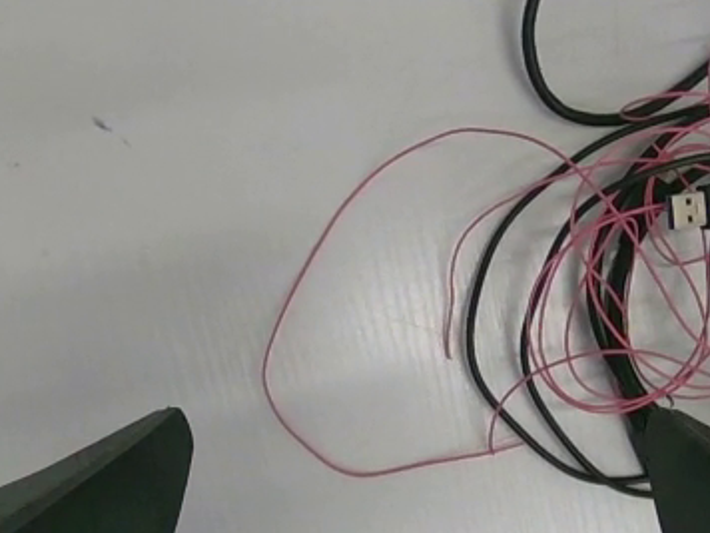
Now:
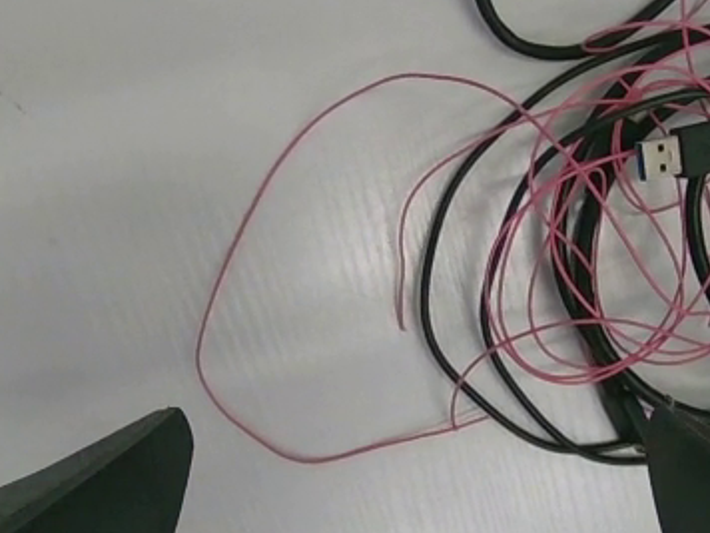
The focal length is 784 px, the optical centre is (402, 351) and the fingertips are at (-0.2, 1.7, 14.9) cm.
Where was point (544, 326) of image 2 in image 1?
[578, 355]
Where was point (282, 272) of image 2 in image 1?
[343, 300]
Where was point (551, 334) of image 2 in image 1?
[584, 366]
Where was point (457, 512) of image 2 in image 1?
[490, 532]
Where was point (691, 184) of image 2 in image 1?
out of view
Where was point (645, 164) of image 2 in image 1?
[674, 215]
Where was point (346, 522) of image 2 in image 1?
out of view
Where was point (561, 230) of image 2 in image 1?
[597, 271]
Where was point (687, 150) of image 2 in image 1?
out of view
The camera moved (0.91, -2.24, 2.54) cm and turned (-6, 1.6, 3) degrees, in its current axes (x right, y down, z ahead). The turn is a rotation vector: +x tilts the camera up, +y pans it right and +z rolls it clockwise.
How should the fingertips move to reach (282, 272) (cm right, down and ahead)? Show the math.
Match in image 1: (343, 300)
Lens distortion: small
With the camera's turn undone = (343, 300) rotated by (6, -1.6, -3) degrees = (315, 220)
Parallax in y = 220 − 272 = -52 px
Pixels from centre = 220 − 351 = -131 px
Depth = (focal length × move down − pixels from centre × move ahead) / parallax = (784 × (-2.24) − (-131) × 2.54) / (-52) = (-1756.16 − (-332.74)) / (-52) = -1423.42 / (-52) = 27.4 cm
Right of the camera = (x − centre x) × depth / focal length = (282 − 402) × 27.4 / 784 = -4.2 cm
Down from the camera = (y − centre y) × depth / focal length = (272 − 351) × 27.4 / 784 = -2.8 cm
Offset = (right, down, depth) − fingertips = (-4.2, -2.8, 27.4) − (-0.2, 1.7, 14.9) = (-4.0, -4.5, 12.5) cm
Between the fingers? no
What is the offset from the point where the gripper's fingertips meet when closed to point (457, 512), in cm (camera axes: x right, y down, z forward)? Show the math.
Match in image 1: (490, 532)
Lens distortion: small
With the camera's turn undone = (490, 532) rotated by (6, -1.6, -3) degrees = (474, 443)
Parallax in y = 443 − 512 = -69 px
Pixels from centre = 443 − 351 = 92 px
Depth = (focal length × move down − pixels from centre × move ahead) / parallax = (784 × (-2.24) − 92 × 2.54) / (-69) = (-1756.16 − 233.68) / (-69) = -1989.84 / (-69) = 28.8 cm
Right of the camera = (x − centre x) × depth / focal length = (457 − 402) × 28.8 / 784 = 2.0 cm
Down from the camera = (y − centre y) × depth / focal length = (512 − 351) × 28.8 / 784 = 5.9 cm
Offset = (right, down, depth) − fingertips = (2.0, 5.9, 28.8) − (-0.2, 1.7, 14.9) = (2.2, 4.2, 13.9) cm
Between the fingers? no
